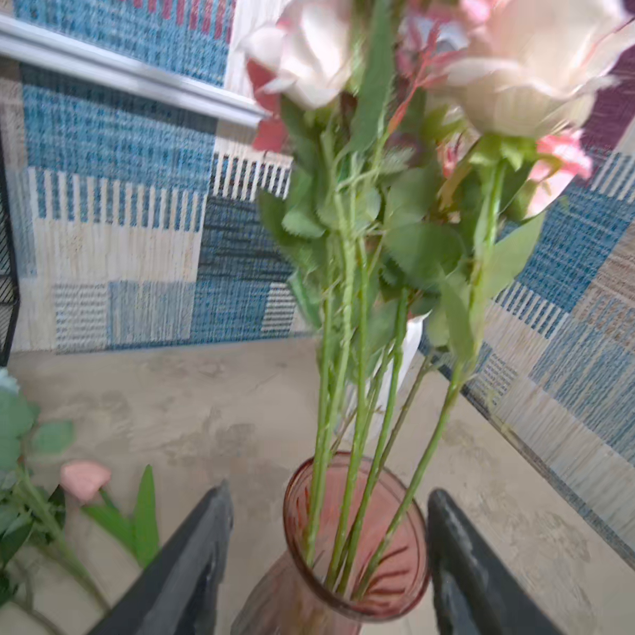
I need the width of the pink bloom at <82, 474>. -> 1.7 inches
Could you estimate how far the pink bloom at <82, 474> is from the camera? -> 14.6 inches
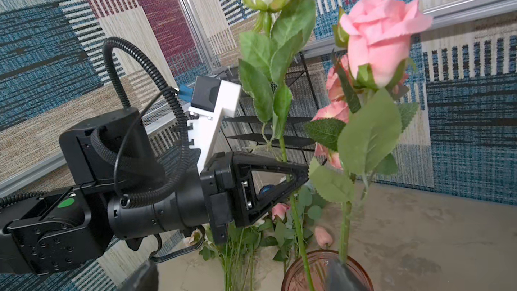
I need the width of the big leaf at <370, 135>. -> 2.5 inches
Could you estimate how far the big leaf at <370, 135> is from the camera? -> 8.3 inches
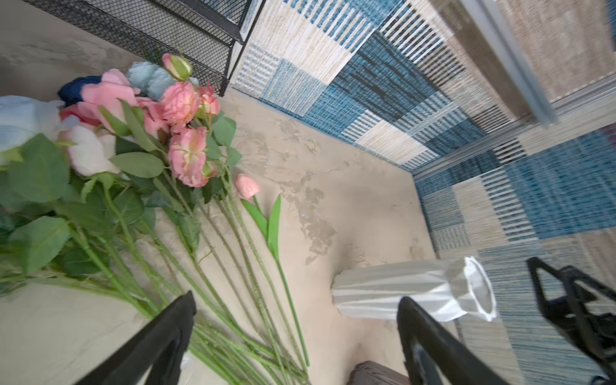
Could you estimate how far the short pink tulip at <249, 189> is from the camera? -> 15.0 inches
